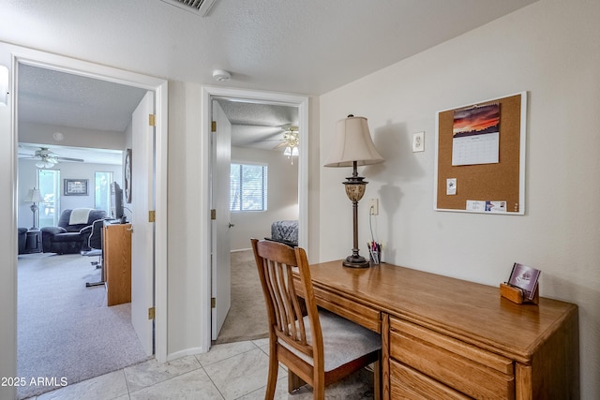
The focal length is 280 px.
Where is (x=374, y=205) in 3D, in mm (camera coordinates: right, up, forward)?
(532, -40, 2031)

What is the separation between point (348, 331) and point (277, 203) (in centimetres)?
537

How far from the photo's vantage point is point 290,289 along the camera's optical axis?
1.28 metres

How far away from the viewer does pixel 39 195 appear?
674cm

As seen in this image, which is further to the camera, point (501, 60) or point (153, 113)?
point (153, 113)

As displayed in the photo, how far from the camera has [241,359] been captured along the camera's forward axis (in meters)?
2.16

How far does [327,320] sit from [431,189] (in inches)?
38.7

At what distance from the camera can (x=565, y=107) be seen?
1.23m

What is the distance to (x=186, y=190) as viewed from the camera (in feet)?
7.23

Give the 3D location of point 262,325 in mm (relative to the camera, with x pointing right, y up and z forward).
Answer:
(-360, -1190, 2695)

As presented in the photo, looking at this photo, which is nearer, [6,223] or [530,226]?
[530,226]

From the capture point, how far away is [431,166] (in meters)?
1.70

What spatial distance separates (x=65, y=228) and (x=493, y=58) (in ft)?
27.2

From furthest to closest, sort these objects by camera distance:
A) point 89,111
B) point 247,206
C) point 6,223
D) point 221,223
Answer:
point 247,206 → point 89,111 → point 221,223 → point 6,223

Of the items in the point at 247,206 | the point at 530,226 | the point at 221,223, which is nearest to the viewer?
the point at 530,226

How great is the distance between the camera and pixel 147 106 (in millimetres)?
2189

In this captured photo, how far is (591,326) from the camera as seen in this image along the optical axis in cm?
116

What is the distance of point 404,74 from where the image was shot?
6.07 feet

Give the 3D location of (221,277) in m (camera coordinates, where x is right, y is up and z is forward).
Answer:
(-0.72, -0.71, 2.60)

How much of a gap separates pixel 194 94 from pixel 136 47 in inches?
22.1

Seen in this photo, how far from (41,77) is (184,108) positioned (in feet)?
4.43

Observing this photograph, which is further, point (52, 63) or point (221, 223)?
point (221, 223)

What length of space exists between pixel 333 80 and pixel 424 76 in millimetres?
680
